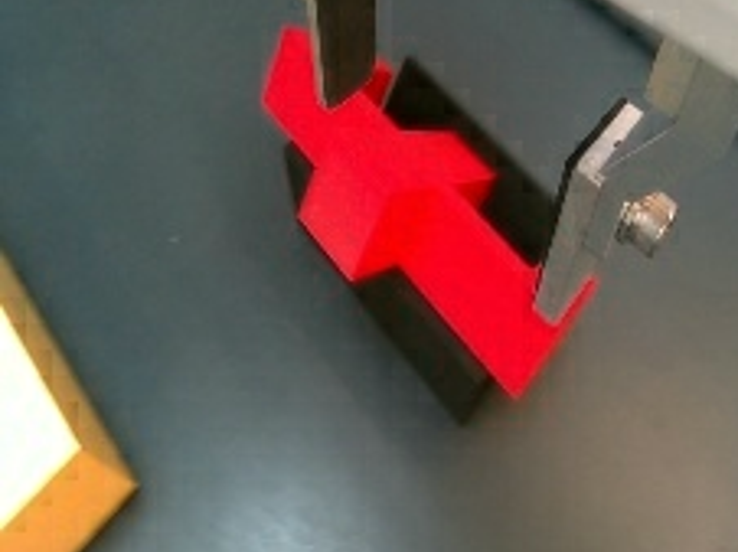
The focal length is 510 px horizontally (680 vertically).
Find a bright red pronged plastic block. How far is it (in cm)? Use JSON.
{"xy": [380, 197], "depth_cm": 17.8}
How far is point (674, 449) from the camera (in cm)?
24.4
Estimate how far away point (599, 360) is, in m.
0.26
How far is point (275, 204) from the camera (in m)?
0.28
